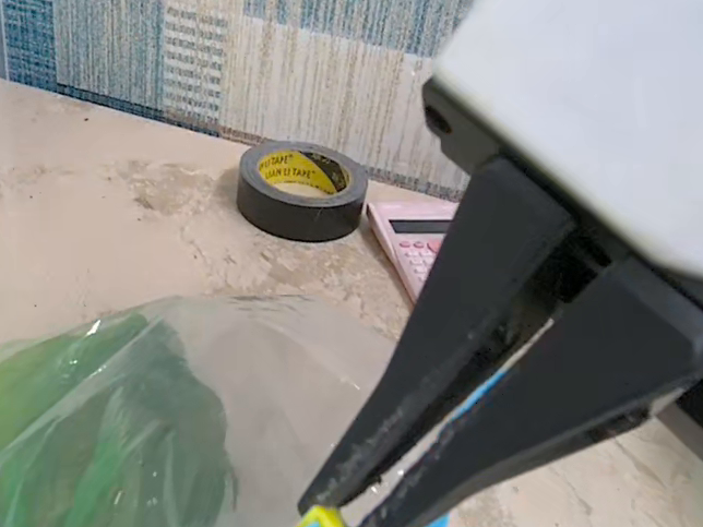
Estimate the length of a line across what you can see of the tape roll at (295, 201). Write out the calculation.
Physical size ≈ 10.1 cm
Opposite edges: (238, 186), (365, 197)
Size in pixels = √((365 − 238)² + (197 − 186)²) = 127 px
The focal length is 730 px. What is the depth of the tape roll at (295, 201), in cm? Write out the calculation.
Depth = focal length × physical size / size in pixels = 730 × 10.1 / 127 = 58.1 cm
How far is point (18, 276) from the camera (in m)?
0.503
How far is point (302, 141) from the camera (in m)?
0.724
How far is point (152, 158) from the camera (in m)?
0.666
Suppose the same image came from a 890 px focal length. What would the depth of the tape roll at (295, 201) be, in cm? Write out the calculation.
Depth = focal length × physical size / size in pixels = 890 × 10.1 / 127 = 70.8 cm
